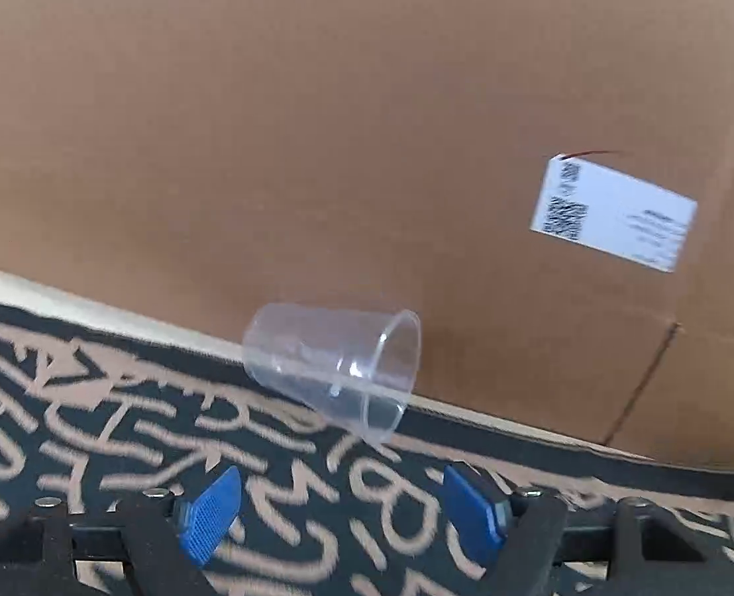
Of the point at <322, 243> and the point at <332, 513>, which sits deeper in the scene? point at <322, 243>
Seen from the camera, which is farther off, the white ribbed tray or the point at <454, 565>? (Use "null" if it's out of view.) null
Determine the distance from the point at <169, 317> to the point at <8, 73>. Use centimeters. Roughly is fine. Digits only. 19
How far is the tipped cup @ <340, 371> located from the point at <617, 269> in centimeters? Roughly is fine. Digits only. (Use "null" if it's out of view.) 14
